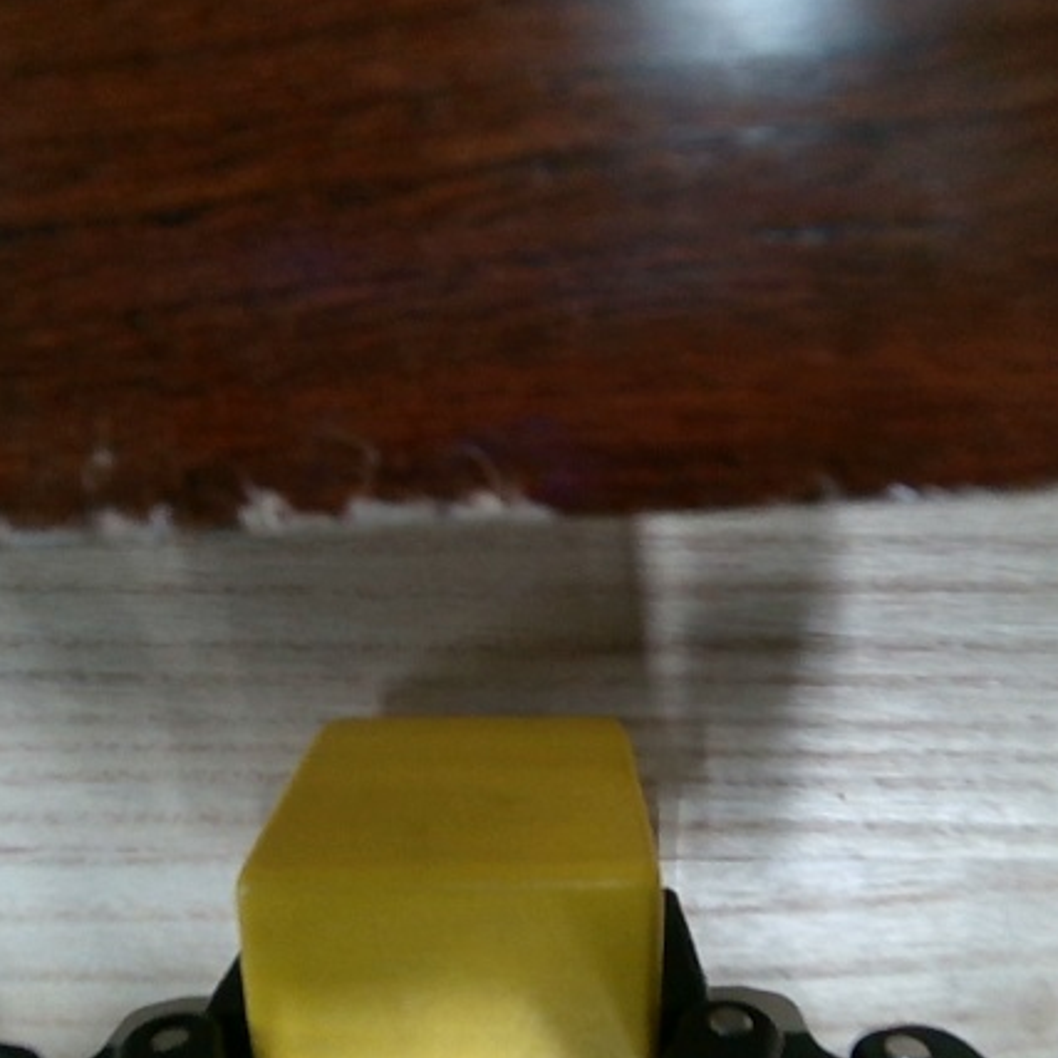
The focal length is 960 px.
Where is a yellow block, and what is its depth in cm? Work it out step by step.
Pixel: (449, 893)
Edge pixels: (244, 948), (660, 948)
Size in pixels = 660 - 244 = 416 px
True size ~ 4.9 cm
Depth = focal length * true size / size in pixels = 960 * 4.9 / 416 = 11.3 cm
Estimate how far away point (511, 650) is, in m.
0.16
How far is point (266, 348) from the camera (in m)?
0.06
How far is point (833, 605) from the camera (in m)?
0.15
